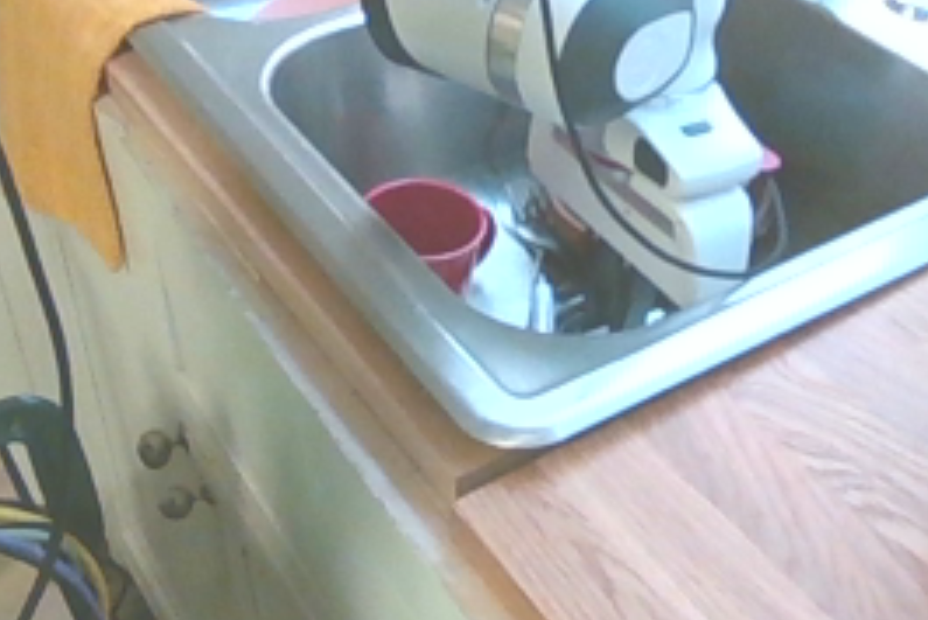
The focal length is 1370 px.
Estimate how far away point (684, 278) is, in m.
0.82
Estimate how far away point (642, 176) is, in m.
0.81
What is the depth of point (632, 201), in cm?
85.5
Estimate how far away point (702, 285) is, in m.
0.81
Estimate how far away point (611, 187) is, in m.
0.87
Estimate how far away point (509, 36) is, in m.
0.71
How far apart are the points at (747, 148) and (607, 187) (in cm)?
10.8
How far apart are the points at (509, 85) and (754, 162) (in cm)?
16.4
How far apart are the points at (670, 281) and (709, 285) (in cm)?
3.1
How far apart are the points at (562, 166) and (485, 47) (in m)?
0.21
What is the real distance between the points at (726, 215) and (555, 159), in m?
0.16
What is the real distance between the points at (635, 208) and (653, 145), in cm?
7.0
